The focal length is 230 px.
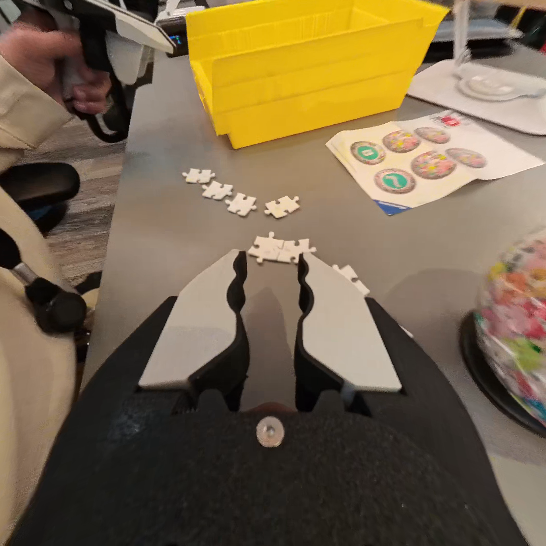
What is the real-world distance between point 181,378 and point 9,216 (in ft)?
0.845

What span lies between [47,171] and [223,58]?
0.268 metres

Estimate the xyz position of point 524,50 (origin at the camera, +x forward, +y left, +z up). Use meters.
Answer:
(0.436, -0.480, 0.423)

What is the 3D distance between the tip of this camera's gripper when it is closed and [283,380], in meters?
0.091

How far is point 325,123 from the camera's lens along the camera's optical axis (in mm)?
334

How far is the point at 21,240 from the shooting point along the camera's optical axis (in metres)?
0.197

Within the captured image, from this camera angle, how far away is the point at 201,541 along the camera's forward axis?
0.119 feet

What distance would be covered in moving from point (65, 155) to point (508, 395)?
7.854 feet

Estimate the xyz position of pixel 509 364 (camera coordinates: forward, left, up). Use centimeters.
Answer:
(11.2, -11.5, -4.5)

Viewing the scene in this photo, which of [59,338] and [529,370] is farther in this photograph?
[59,338]

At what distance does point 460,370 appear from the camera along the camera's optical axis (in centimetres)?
16.1

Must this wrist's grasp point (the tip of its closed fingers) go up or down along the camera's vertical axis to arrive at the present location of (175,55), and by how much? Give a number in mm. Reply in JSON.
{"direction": "up", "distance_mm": 544}

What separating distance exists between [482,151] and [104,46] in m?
0.455

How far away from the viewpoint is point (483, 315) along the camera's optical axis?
0.128 meters

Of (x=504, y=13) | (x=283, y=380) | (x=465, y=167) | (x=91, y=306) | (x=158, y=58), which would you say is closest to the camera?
(x=283, y=380)

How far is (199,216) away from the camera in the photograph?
260 millimetres

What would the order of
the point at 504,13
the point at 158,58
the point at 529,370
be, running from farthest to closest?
1. the point at 504,13
2. the point at 158,58
3. the point at 529,370

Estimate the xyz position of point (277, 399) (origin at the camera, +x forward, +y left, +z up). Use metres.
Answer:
(0.159, -0.003, -0.088)

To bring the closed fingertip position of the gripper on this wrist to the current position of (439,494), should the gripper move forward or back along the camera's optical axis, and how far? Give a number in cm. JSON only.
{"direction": "back", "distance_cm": 10.2}

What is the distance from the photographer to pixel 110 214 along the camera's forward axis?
4.168ft

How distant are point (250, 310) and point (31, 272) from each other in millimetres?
170

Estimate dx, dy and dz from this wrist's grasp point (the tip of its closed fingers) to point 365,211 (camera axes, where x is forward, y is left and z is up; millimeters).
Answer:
(105, -100, 56)

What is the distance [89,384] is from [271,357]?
5.01 inches

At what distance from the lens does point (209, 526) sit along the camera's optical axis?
0.123 ft

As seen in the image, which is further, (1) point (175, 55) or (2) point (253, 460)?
(1) point (175, 55)

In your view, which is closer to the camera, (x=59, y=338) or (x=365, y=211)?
(x=59, y=338)

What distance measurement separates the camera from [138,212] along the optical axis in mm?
269
